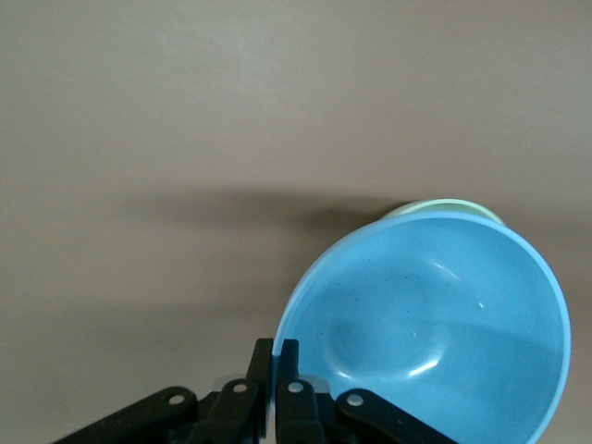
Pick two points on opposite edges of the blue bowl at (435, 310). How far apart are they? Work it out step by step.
True size ~ 11.3 cm
Edges: (309, 270), (568, 366)
Size in pixels = sqrt((568 - 309)**2 + (366 - 270)**2) = 276 px
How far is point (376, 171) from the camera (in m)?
0.30
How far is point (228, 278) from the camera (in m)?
0.32
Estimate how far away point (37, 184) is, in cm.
27.8
